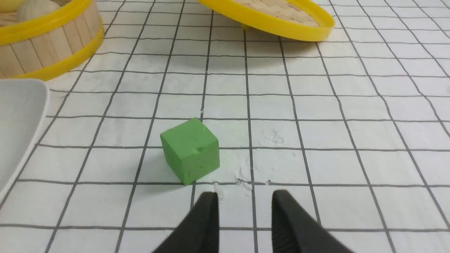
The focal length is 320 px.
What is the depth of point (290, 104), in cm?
33.8
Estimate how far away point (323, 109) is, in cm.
33.4
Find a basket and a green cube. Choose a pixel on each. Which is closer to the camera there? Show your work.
Basket: pixel (49, 42), depth ≈ 34.5 cm
Green cube: pixel (190, 150), depth ≈ 24.1 cm
Comparison: 24.1 < 34.5
Closer to the camera: green cube
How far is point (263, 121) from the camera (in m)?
0.318
